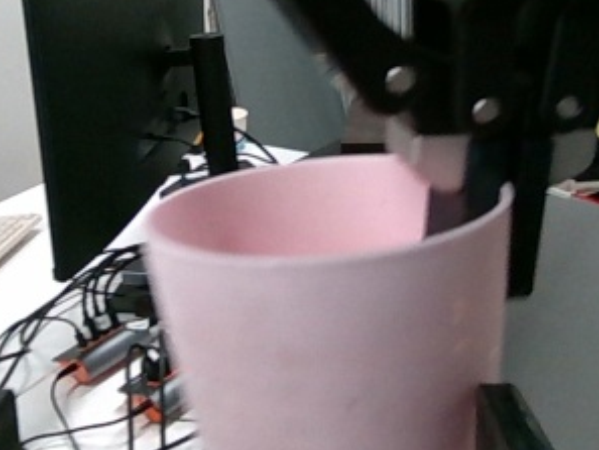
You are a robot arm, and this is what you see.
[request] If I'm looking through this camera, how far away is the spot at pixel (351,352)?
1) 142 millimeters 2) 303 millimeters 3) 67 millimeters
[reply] 1
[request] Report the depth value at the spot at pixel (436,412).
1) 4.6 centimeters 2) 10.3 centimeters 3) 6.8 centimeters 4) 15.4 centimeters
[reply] 4
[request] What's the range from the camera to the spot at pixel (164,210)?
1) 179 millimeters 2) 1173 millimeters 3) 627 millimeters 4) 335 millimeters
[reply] 1
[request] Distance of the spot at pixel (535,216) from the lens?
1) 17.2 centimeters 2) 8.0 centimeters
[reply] 1
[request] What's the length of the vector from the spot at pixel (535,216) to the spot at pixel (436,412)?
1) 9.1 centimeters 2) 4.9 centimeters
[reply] 2
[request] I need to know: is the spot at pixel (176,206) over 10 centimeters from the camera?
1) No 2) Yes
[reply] 2
